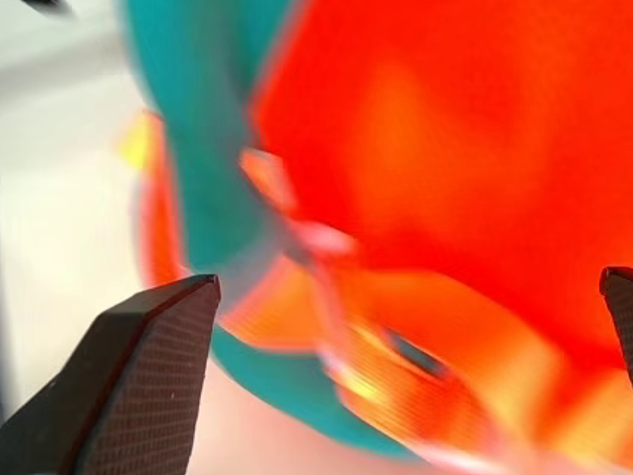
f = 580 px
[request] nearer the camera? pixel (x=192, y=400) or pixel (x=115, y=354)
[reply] Closer: pixel (x=115, y=354)
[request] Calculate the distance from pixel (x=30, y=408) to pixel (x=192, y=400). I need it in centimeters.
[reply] About 2.8 cm, straight-line.
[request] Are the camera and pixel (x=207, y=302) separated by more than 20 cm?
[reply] no
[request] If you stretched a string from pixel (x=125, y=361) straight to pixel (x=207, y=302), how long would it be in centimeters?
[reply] About 3.2 cm.
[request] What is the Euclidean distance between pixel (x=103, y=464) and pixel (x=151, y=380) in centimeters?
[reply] Approximately 1.4 cm.
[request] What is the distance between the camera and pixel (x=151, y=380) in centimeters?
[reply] About 7.5 cm.
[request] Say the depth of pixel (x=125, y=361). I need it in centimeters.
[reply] About 7.1 cm.
